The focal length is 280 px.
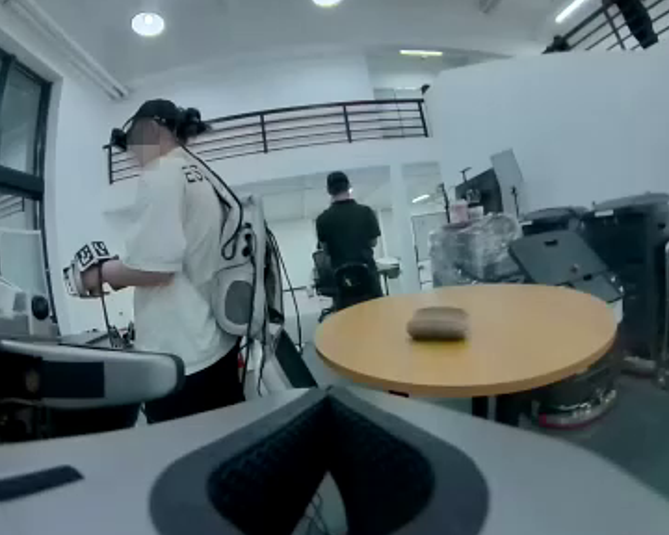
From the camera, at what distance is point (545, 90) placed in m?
2.036

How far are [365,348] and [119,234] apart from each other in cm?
575.2

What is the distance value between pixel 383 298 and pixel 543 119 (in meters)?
2.498

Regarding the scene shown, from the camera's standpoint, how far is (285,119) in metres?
4.555

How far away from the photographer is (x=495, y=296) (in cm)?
105.0

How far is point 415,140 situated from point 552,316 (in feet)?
15.532

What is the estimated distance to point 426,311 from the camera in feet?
2.545

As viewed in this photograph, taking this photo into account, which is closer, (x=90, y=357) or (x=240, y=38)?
(x=90, y=357)

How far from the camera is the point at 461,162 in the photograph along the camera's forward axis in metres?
3.653

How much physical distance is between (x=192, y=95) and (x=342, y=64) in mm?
2943

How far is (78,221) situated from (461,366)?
534.4 centimetres

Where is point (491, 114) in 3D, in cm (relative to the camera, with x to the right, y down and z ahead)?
(188.5, -181.0, 284.7)

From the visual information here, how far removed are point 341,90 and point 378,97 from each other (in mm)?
945

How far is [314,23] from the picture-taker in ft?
13.477

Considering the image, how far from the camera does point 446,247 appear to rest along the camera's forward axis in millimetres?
1961

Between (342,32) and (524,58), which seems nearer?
(524,58)

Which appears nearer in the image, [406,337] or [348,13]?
[406,337]

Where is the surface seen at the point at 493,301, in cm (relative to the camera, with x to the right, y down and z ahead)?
(59.7, 13.2, 97.9)

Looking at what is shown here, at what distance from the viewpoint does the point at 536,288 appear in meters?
1.025

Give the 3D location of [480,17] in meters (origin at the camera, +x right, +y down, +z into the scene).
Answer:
(3.172, -5.304, 4.368)

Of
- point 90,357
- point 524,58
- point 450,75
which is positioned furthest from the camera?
point 450,75

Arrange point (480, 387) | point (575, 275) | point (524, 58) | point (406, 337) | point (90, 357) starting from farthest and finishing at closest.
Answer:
point (524, 58), point (575, 275), point (406, 337), point (480, 387), point (90, 357)

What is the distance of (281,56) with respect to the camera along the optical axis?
448.5 cm
